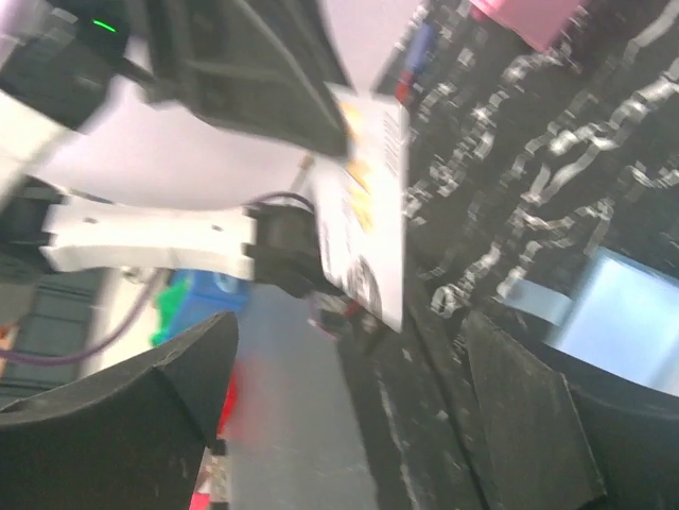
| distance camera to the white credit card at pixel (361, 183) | 17 cm |
